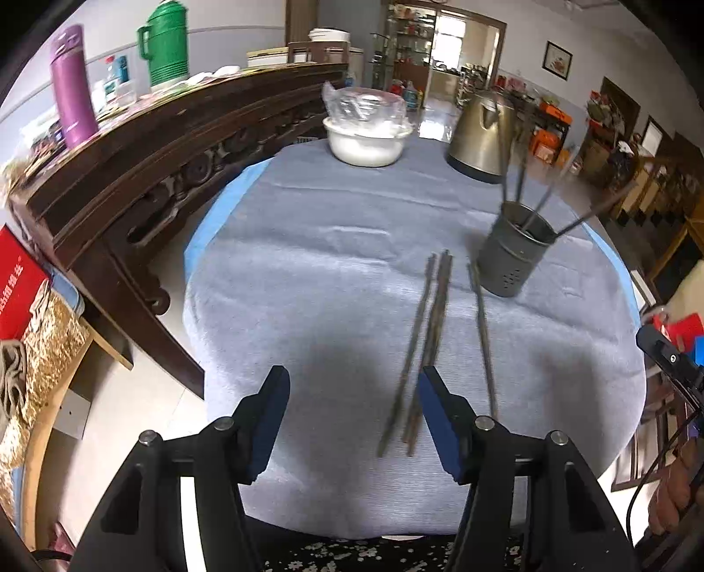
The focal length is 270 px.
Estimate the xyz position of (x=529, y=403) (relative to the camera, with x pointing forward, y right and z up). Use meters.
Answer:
(0.231, 0.192, -0.109)

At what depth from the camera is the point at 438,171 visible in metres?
0.527

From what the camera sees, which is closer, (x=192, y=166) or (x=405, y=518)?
(x=405, y=518)

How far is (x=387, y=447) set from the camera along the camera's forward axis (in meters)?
0.208

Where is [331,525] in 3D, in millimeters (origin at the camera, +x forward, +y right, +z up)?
(162, -16, -179)

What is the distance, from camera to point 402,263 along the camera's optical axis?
1.117 feet

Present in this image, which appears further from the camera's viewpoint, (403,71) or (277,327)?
(403,71)

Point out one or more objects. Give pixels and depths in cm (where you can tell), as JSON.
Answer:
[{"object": "purple flask", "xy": [73, 88]}, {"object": "grey tablecloth", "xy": [307, 286], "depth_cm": 30.8}, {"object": "dark carved wooden cabinet", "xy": [131, 175]}, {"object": "grey perforated holder", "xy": [512, 255], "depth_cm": 26.8}, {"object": "brass kettle", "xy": [479, 131], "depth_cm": 45.2}]

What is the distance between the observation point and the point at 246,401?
0.087 m

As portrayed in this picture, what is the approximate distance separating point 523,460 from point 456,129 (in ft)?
2.126

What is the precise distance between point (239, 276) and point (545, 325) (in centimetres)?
39.8

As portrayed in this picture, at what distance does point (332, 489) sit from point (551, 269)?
1.471 feet

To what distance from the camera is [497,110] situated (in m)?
0.392

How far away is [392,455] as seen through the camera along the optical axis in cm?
20.4

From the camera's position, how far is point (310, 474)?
0.623 ft

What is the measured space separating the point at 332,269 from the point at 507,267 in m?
0.212

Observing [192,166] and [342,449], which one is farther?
[192,166]

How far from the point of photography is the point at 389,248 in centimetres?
35.6
